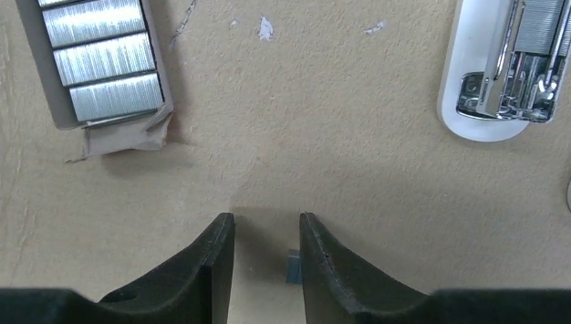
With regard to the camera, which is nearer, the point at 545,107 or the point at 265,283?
the point at 545,107

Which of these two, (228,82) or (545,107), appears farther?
(228,82)

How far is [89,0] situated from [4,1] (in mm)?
37

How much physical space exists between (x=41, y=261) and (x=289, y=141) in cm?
11.8

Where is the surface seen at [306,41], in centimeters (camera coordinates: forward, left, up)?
(13.7, -0.7, 4.1)

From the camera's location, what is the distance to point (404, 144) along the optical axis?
144mm

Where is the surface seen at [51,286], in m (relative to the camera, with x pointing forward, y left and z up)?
(0.170, 0.105, -0.056)

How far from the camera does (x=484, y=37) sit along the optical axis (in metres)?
0.125

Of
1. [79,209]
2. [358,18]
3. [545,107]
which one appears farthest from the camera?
[79,209]

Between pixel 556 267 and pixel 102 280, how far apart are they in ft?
0.598

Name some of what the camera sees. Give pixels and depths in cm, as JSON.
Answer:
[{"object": "white stapler", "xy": [515, 42], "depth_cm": 10.6}, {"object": "staples", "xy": [101, 60], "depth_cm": 13.4}]

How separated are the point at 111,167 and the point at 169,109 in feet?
0.116

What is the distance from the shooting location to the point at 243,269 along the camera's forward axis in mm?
159

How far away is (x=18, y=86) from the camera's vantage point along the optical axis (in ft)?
0.476

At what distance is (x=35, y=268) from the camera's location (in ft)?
0.536

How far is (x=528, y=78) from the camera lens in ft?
0.353

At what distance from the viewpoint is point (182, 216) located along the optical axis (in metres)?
0.154

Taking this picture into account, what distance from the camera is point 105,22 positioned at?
131 millimetres
